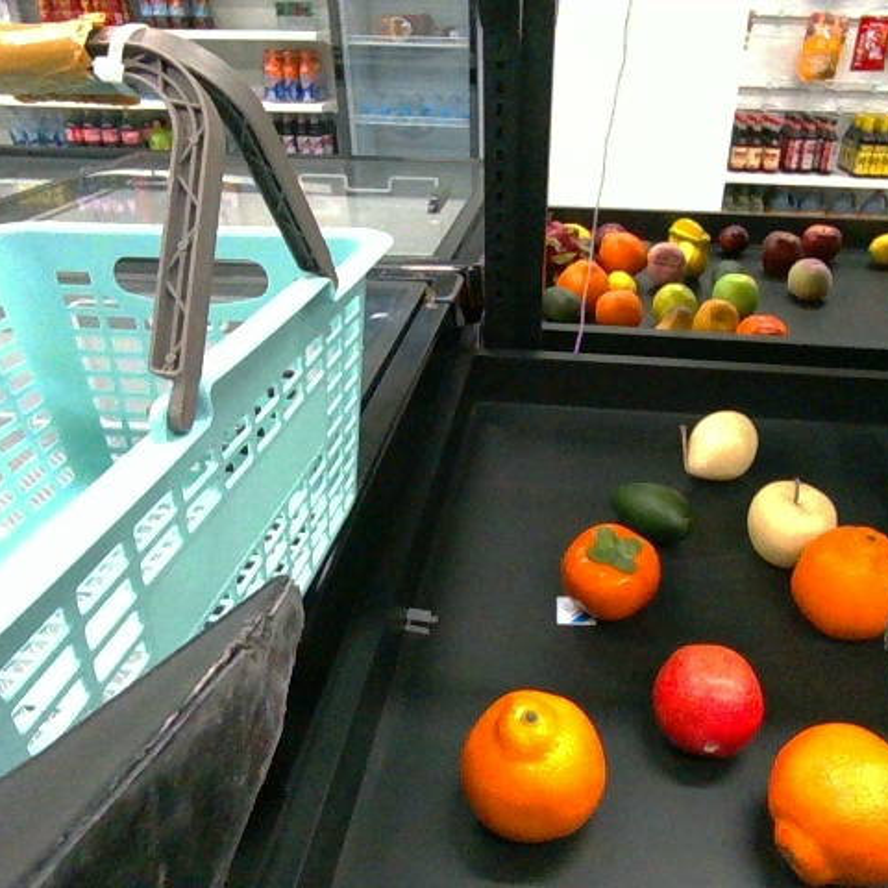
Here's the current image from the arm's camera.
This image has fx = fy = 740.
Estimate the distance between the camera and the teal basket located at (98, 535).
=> ~0.228 meters
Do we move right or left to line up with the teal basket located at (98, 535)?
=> Left
